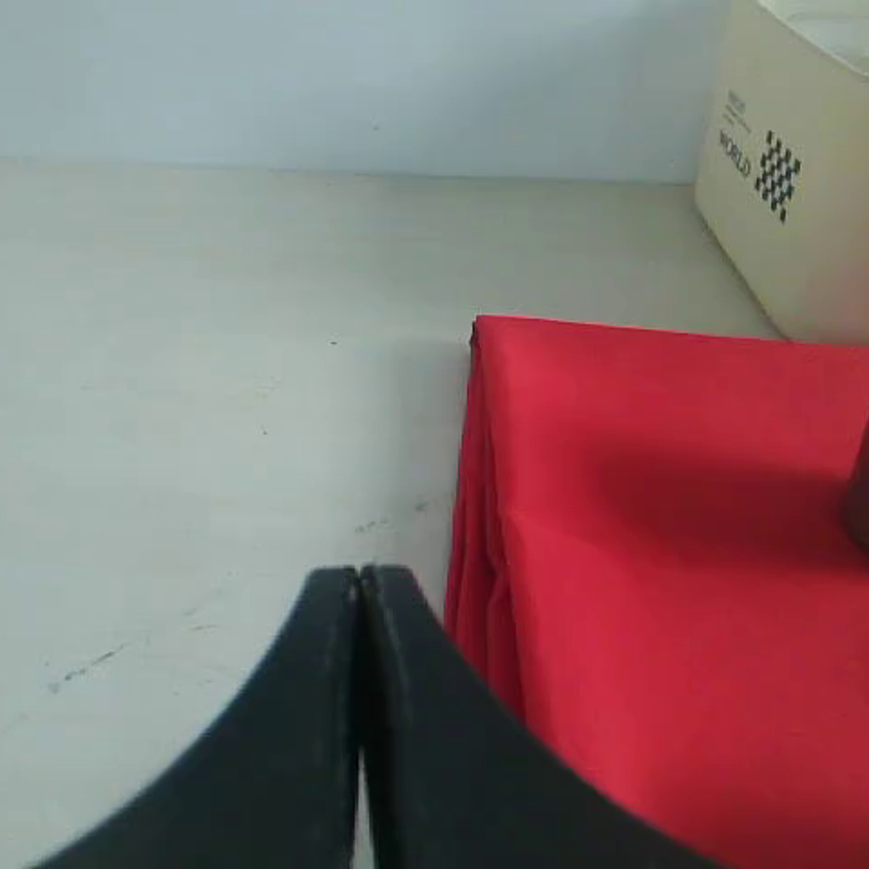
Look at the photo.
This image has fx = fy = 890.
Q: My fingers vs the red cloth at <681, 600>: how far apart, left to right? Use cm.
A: Just about 11.7 centimetres to the right.
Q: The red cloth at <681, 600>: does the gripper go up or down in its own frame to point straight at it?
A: You'd move down.
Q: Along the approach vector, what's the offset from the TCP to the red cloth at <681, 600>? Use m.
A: Approximately 0.174 metres.
